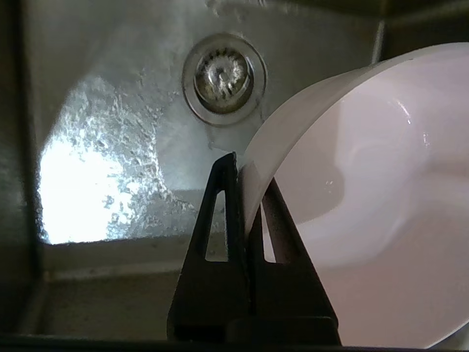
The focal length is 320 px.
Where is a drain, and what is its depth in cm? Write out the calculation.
Position in the image: (223, 70)
Edge pixels: (223, 33), (223, 125)
Size in the image = 125 - 33 = 92 px
True size ≈ 11.8 cm
Distance from the camera = focal length * true size / size in the image = 320 * 11.8 / 92 = 41.0 cm
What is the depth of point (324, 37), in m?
0.46
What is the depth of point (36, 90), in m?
0.36
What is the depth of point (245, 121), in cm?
45.4
